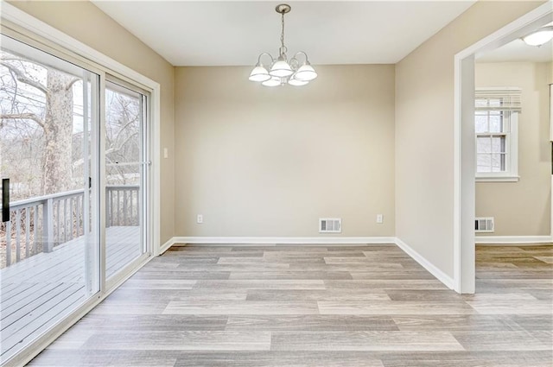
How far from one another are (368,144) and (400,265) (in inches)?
69.6

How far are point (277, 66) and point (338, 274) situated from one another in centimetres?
224

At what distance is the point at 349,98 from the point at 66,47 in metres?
3.41

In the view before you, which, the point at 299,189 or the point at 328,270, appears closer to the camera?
the point at 328,270

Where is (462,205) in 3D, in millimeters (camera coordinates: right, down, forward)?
(1748, 203, 2869)

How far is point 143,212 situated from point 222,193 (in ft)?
3.71

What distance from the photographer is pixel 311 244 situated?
4.51 m

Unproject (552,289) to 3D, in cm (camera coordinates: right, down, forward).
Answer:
(268, 103, 297)

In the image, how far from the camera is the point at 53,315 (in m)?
2.31

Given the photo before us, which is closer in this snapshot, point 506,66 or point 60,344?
point 60,344

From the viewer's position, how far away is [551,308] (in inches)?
102

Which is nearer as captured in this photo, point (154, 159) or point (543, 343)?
point (543, 343)

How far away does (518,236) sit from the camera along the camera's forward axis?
4520mm

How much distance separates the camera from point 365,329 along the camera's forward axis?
2.28 metres

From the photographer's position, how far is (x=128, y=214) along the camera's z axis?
11.6ft

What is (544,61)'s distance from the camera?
4.42m

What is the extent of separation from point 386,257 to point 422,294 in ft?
3.48

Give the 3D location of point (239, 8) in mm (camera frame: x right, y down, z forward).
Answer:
(-330, -1575, 2744)

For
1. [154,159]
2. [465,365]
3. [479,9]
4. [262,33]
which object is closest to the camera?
[465,365]

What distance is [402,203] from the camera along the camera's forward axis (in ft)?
14.1

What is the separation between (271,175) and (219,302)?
2206 mm

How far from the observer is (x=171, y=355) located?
199cm

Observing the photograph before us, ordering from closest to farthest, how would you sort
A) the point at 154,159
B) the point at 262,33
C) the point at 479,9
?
the point at 479,9
the point at 262,33
the point at 154,159
